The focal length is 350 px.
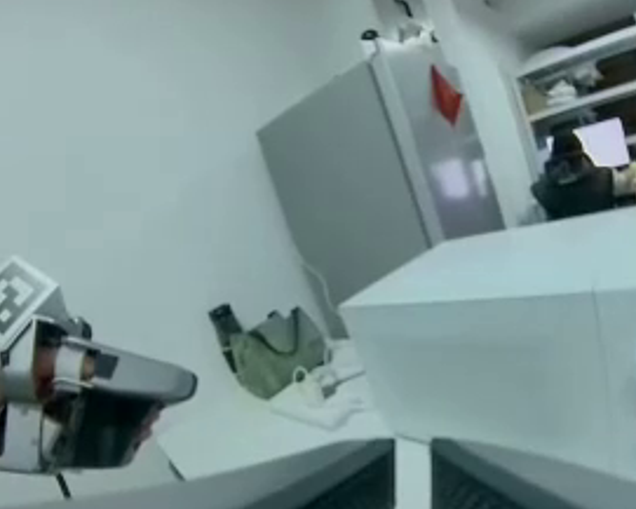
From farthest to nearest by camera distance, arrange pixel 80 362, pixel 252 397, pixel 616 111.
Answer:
pixel 616 111
pixel 252 397
pixel 80 362

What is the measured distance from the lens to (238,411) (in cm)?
89.8

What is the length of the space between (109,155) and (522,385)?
1135mm

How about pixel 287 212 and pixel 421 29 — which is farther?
pixel 421 29

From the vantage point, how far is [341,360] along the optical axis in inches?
37.89

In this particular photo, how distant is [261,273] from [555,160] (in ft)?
6.084

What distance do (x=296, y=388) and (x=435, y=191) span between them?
1.927 ft

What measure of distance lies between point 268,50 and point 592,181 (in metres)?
1.805

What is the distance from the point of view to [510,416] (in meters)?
0.344

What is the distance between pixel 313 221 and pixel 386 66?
519 mm

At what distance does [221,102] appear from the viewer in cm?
120.0

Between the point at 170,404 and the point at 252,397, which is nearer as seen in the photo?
the point at 170,404

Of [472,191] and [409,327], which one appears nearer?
[409,327]

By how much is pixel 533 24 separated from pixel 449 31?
2.199m

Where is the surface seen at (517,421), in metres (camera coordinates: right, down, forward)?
(0.223, 0.195, 0.339)

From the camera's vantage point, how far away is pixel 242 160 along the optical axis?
121.5cm

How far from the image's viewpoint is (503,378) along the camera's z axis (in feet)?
1.104

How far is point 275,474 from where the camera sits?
0.277 ft

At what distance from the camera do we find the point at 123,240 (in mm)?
981

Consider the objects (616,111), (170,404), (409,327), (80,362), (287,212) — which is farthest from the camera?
(616,111)

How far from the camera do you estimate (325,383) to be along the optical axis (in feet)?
2.490

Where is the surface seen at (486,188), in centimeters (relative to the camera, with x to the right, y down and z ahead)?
(54.9, -22.6, 107.3)

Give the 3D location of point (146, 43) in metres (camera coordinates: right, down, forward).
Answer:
(-0.582, -0.679, 1.071)
